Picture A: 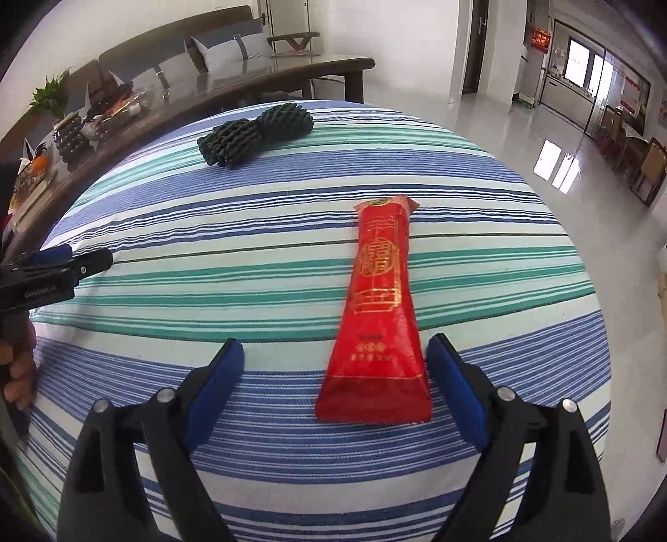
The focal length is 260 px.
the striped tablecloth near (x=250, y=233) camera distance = 16.4 cm
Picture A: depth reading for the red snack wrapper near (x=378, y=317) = 9.9 cm
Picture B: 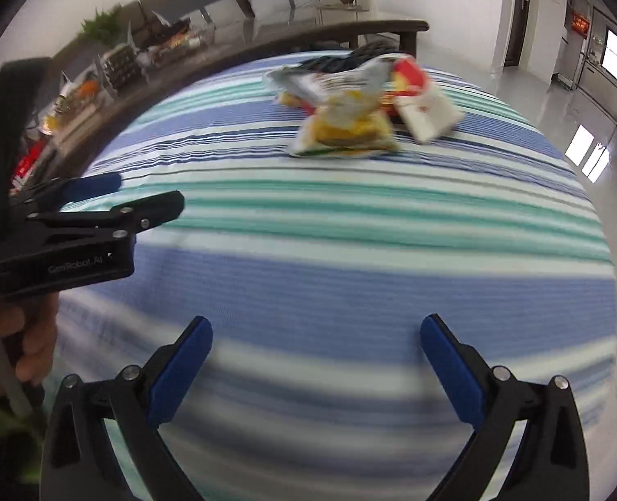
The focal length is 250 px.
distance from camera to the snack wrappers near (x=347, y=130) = 15.7 cm
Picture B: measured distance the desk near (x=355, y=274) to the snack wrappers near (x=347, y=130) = 9.7 cm
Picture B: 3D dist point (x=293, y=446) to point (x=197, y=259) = 12.1 cm
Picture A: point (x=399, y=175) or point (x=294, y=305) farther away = point (x=399, y=175)
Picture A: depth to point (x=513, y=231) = 16.1 cm
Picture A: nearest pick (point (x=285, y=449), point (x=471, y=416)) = point (x=471, y=416)
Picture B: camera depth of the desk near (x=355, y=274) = 13.2 cm
